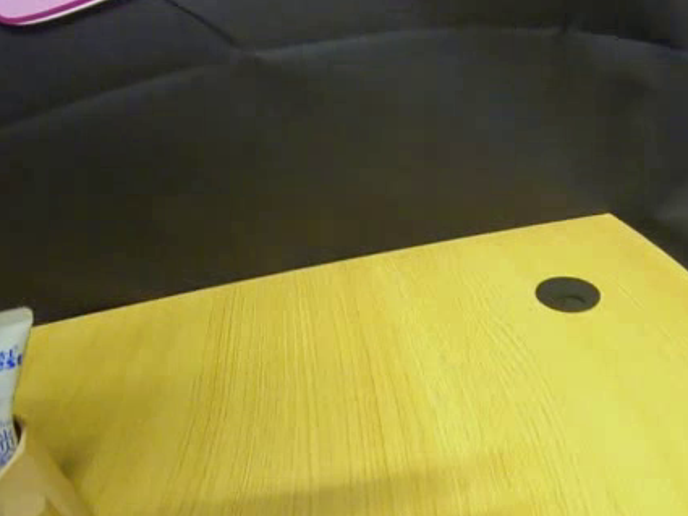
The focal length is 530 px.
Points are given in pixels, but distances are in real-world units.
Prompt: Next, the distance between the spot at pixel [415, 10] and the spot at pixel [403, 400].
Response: 33.0 centimetres

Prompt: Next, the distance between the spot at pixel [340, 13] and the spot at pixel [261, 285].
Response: 29.2 centimetres

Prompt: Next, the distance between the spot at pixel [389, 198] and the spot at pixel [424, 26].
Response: 17.9 centimetres

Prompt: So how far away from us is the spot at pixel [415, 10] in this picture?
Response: 38.4 centimetres

